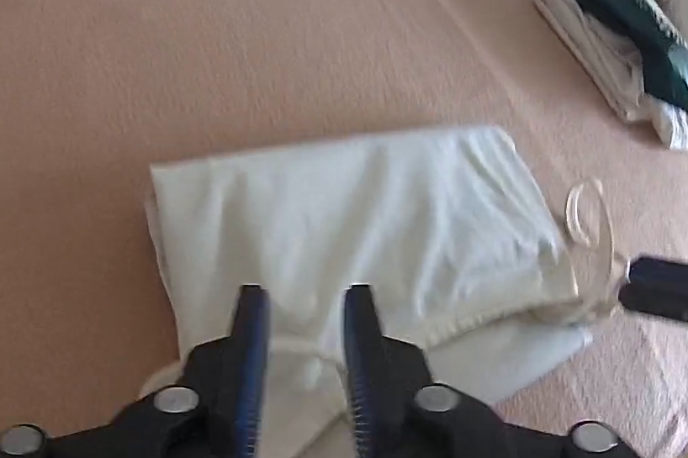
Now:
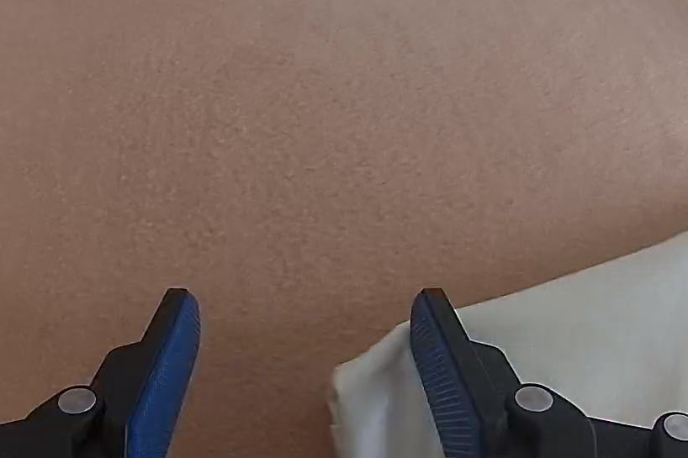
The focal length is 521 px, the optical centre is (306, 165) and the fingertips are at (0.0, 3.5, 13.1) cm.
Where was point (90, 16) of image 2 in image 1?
out of view
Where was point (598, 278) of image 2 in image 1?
[316, 151]
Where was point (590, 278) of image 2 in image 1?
[311, 150]
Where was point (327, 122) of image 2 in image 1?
[156, 55]
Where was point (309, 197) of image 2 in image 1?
[140, 97]
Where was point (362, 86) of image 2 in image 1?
[181, 37]
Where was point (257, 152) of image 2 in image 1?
[109, 69]
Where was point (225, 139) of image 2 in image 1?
[89, 60]
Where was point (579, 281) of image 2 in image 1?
[303, 150]
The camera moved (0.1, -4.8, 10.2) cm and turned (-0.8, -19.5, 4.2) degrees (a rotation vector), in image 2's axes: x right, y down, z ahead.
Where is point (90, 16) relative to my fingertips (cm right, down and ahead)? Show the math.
Match in image 1: out of view, so can't triangulate
Depth ≈ 23.4 cm
Right of the camera ≈ -10.7 cm
Down from the camera ≈ -7.4 cm
Offset = (right, down, depth) - fingertips = (-10.7, -7.4, 23.4) - (0.0, 3.5, 13.1) = (-10.7, -10.9, 10.3) cm
Between the fingers? no
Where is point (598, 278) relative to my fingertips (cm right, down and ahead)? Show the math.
Match in image 1: (316, 151)
Lens distortion: too large to triangulate
Depth ≈ 13.7 cm
Right of the camera ≈ 8.8 cm
Down from the camera ≈ 3.4 cm
Offset = (right, down, depth) - fingertips = (8.8, 3.4, 13.7) - (0.0, 3.5, 13.1) = (8.8, -0.1, 0.6) cm
Between the fingers? no
